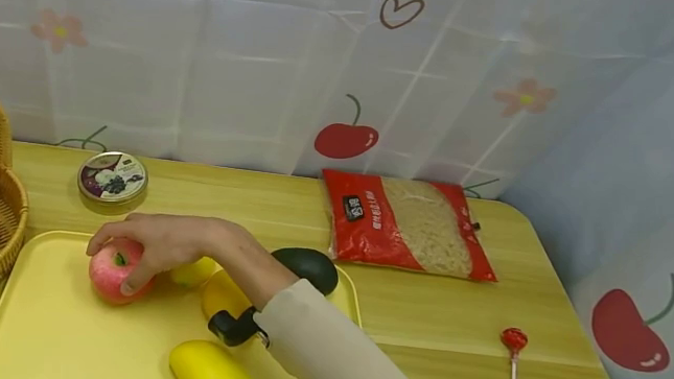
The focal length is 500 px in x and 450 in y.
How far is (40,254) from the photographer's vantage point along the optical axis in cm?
58.2

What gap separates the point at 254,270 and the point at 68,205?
351mm

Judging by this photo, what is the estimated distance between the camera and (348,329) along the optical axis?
0.46 metres

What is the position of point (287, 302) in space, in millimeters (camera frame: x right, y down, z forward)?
(-44, 109, 461)

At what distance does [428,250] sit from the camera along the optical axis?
0.75 m

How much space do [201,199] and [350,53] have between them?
1.009 ft

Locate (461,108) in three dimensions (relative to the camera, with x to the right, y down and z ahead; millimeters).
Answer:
(166, -126, 740)

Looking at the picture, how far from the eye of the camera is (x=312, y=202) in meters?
0.77

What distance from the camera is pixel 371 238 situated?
2.387 ft

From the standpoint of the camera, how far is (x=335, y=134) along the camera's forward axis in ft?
2.50

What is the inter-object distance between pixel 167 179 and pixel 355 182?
0.28 m

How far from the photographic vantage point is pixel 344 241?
716 mm

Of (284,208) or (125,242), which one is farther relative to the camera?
(284,208)

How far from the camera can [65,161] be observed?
687mm

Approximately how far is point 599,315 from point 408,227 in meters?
0.25

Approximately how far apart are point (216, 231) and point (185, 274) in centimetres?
12.1

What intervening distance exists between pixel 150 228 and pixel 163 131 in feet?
0.81

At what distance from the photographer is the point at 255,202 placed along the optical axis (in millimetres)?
738

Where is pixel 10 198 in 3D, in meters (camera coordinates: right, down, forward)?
(-0.420, 0.021, 0.583)
